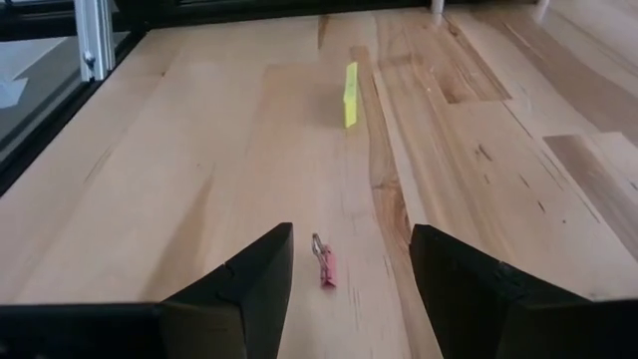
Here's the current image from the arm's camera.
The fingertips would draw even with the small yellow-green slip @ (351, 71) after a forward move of 13.1 centimeters.
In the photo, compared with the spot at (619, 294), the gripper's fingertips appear higher.
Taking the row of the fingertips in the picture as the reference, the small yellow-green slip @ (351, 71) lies above it.
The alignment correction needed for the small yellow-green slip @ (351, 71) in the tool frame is 0.7 centimeters right and 4.8 centimeters up.
